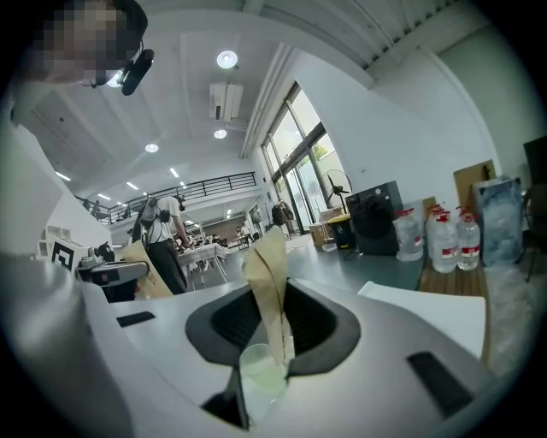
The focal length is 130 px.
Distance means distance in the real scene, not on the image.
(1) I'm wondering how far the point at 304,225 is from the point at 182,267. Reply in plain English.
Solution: Taking depth into account, the point at 182,267 and the point at 304,225 are 12.8 feet apart.
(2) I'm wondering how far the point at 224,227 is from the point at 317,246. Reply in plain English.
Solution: Taking depth into account, the point at 317,246 and the point at 224,227 are 19.3 feet apart.
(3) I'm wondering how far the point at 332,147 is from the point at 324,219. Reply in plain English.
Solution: Taking depth into account, the point at 324,219 and the point at 332,147 are 5.5 feet apart.
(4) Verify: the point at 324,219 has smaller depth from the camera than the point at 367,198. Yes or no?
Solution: no
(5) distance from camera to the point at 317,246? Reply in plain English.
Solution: The range from the camera to the point at 317,246 is 9.0 feet.
